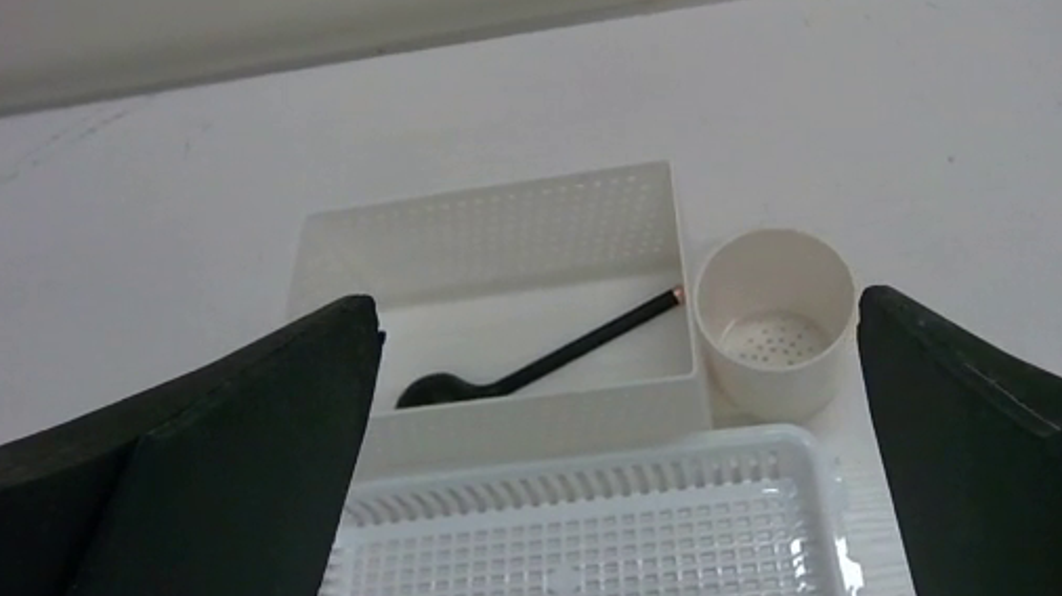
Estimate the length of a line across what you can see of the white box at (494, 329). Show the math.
Actual span: about 13.8 cm
Edge pixels: (475, 190), (513, 458)
Span in the image = sqrt((513 - 475)^2 + (458 - 190)^2) = 271 px
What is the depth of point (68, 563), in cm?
7.0
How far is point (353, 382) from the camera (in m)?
0.135
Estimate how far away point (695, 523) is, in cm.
41.1
